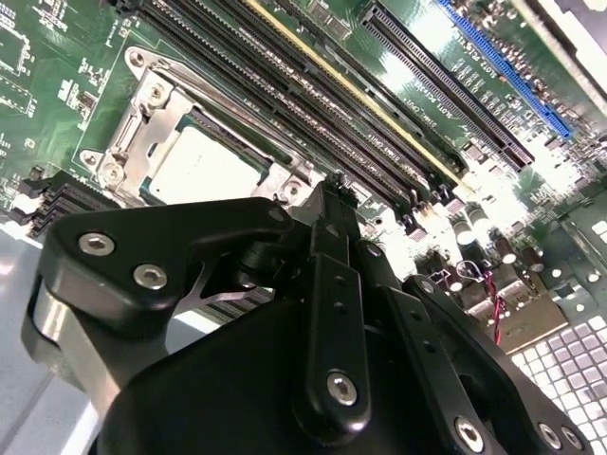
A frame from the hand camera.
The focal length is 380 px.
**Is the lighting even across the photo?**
No, some areas are very bright and washed out while the gripper is quite dark.

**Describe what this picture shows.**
A black robotic gripper is held over a green computer motherboard with a processor socket and several long slots.

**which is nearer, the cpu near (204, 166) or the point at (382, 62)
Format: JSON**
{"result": "point at (382, 62)"}

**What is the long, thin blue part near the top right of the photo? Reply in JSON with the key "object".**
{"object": "slot or connector on the circuit board"}

